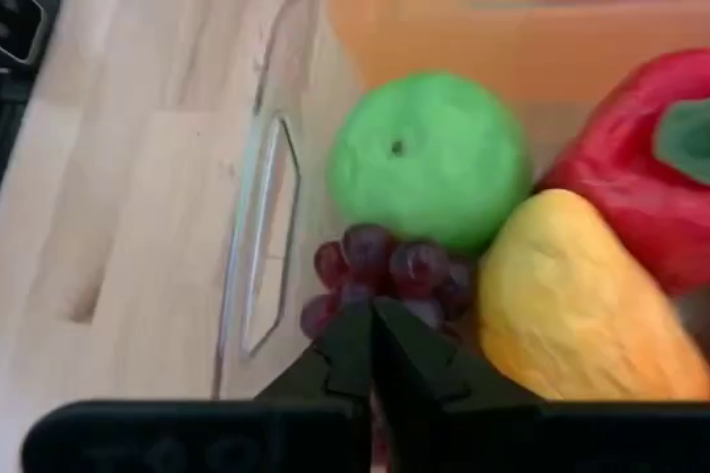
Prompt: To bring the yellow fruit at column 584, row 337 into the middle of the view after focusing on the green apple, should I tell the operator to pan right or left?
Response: right

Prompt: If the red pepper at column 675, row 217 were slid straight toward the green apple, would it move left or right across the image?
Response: left

